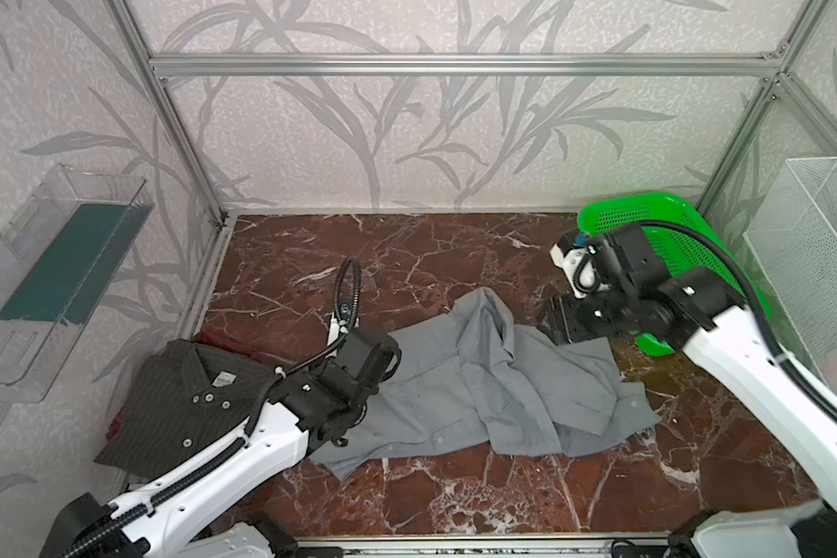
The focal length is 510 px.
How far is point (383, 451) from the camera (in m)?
0.848
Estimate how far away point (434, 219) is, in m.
1.241
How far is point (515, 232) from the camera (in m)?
1.217
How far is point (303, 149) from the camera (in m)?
1.148
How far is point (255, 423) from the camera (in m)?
0.533
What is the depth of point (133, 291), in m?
0.961
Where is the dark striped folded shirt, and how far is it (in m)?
(180, 384), 0.887 m
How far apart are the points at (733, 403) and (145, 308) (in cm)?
113.6
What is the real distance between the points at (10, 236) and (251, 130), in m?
0.517
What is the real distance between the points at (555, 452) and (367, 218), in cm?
68.4
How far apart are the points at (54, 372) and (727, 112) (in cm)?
126.2
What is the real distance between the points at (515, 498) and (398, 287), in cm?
47.8
